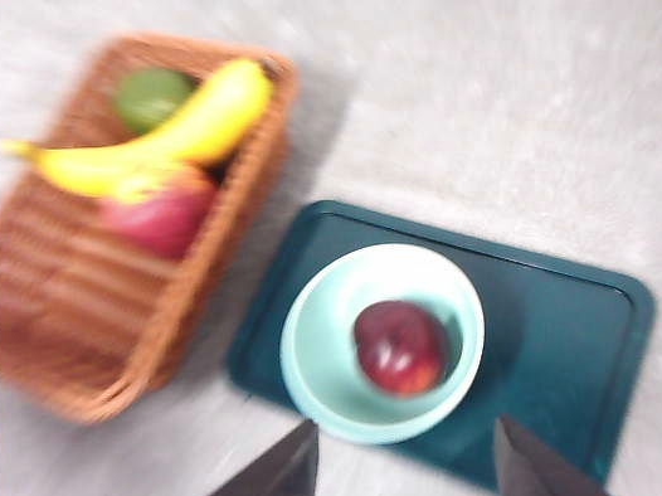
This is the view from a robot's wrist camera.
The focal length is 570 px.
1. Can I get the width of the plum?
55 millimetres.
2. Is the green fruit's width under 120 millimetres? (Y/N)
Y.
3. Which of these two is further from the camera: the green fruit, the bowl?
The green fruit.
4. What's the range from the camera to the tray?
360 millimetres.
